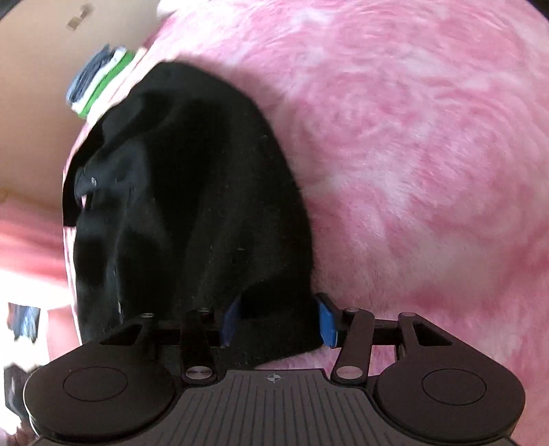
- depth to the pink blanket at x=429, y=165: 0.111 m
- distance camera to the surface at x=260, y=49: 0.218 m
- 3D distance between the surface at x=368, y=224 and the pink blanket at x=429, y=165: 0.046 m
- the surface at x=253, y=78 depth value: 0.209 m
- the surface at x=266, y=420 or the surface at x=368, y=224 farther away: The surface at x=368, y=224
